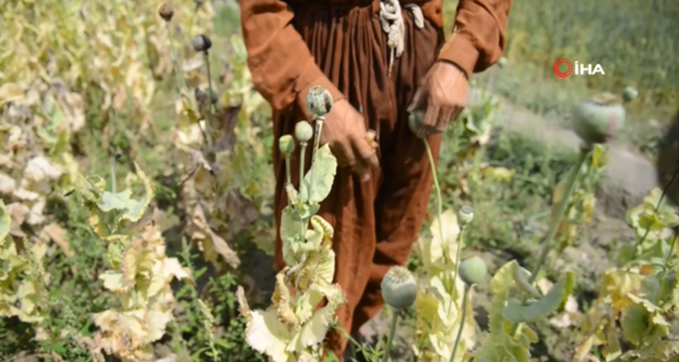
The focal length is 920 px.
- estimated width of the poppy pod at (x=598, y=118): 4.3cm
